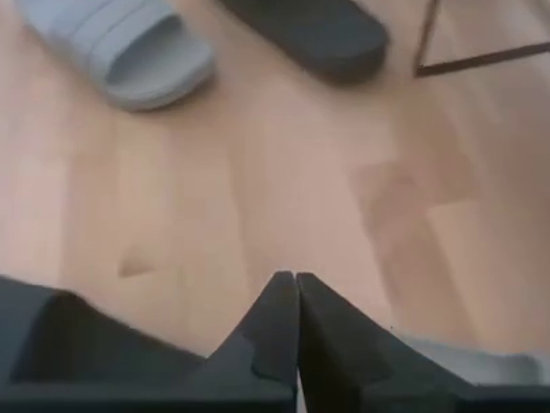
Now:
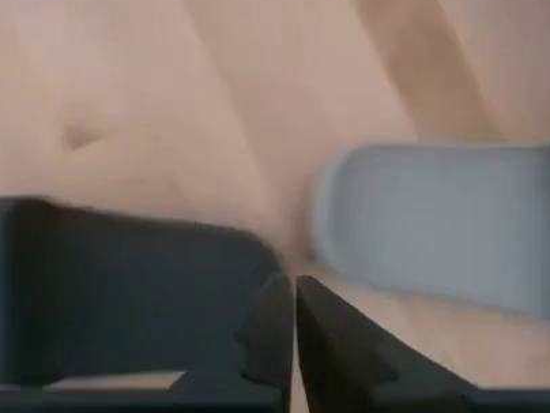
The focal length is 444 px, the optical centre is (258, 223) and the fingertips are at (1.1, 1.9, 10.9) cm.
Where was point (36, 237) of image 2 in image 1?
[61, 325]
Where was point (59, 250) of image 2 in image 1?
[72, 337]
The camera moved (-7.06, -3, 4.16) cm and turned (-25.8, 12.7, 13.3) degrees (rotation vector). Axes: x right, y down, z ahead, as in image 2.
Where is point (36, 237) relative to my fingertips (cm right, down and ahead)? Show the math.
In image 1: (61, 325)
Lens distortion: small
Corrected for the turn = (61, 325) rotated by (25.8, -12.7, -13.3) degrees = (-56, 183)
Disparity in x = -56 - 36 = -92 px
Pixels from centre = -56 - 258 = -314 px
Depth = (focal length · move right - pixels from centre · move ahead) / disparity = (444 · (-7.06) - (-314) · 4.16) / (-92) = (-3134.64 - (-1306.24)) / (-92) = -1828.4 / (-92) = 19.9 cm
Right of the camera = (x - centre x) · depth / focal length = (36 - 258) · 19.9 / 444 = -9.9 cm
Down from the camera = (y - centre y) · depth / focal length = (237 - 223) · 19.9 / 444 = 0.6 cm
Offset = (right, down, depth) - fingertips = (-9.9, 0.6, 19.9) - (1.1, 1.9, 10.9) = (-11.0, -1.3, 9.0) cm
Is that point where the fingertips would close? no
